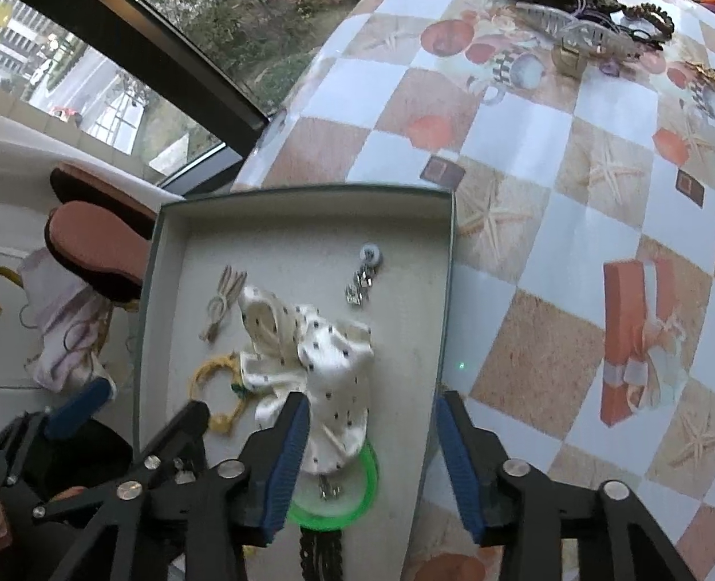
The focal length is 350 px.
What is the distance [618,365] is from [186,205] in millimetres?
296

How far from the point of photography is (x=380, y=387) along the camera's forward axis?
0.634 feet

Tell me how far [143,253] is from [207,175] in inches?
16.74

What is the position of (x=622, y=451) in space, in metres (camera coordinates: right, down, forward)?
(0.150, 0.089, 0.142)

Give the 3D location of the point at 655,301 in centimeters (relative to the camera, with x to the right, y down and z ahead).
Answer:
(17.2, 0.3, 15.0)

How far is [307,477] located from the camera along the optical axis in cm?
19.5

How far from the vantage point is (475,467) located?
7.3cm

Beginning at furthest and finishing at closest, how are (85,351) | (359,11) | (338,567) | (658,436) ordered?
(85,351)
(359,11)
(338,567)
(658,436)

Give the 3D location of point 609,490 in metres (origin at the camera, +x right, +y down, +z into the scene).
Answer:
(0.058, 0.045, 0.056)

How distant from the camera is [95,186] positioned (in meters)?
0.428

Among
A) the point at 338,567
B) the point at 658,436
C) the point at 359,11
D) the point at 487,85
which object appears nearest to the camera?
the point at 658,436

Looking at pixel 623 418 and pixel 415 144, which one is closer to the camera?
pixel 623 418

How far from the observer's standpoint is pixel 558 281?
0.174 m

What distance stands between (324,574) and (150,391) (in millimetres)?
183

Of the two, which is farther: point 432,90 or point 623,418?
point 432,90

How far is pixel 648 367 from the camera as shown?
0.478ft

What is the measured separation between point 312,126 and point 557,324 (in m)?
0.215

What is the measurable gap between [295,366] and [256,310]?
1.62 inches

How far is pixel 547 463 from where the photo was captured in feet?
0.515

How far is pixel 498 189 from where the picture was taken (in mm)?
194

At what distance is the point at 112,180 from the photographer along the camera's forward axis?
47.1cm

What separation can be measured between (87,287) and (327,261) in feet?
1.637

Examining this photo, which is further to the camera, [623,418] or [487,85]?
[487,85]
